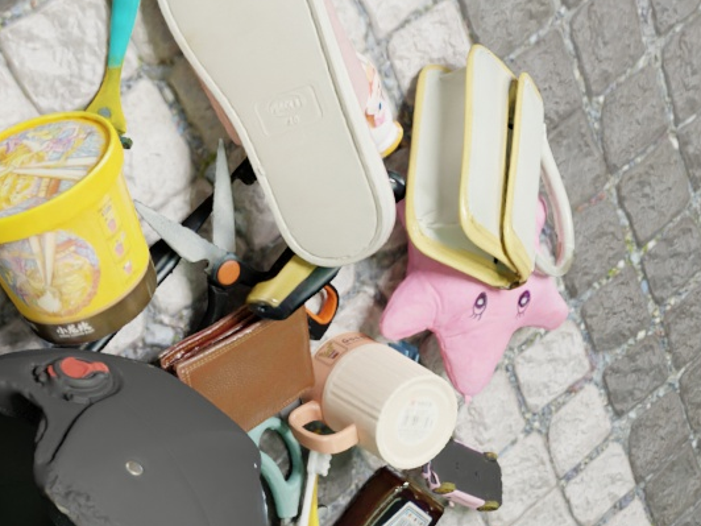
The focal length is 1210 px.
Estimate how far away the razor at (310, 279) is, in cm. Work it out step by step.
Edges: (252, 313), (405, 182)
Physical size across the view ~ 14.7 cm
Size in pixels = sqrt((405 - 252)**2 + (313 - 182)**2) = 201 px
Distance from the camera = focal length * physical size / size in pixels = 1210 * 14.7 / 201 = 88.5 cm
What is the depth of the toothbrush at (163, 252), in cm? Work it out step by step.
Edges: (252, 170), (76, 348)
Physical size across the view ~ 18.1 cm
Size in pixels = sqrt((252 - 76)**2 + (348 - 170)**2) = 250 px
Distance from the camera = focal length * physical size / size in pixels = 1210 * 18.1 / 250 = 87.6 cm
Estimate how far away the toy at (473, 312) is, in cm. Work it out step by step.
Edges: (407, 249), (567, 316)
Physical size across the view ~ 14.3 cm
Size in pixels = sqrt((567 - 407)**2 + (316 - 249)**2) = 173 px
Distance from the camera = focal length * physical size / size in pixels = 1210 * 14.3 / 173 = 100.0 cm
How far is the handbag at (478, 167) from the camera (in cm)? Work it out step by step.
Edges: (486, 47), (486, 285)
Physical size across the view ~ 18.5 cm
Size in pixels = 285 - 47 = 238 px
Distance from the camera = focal length * physical size / size in pixels = 1210 * 18.5 / 238 = 94.1 cm
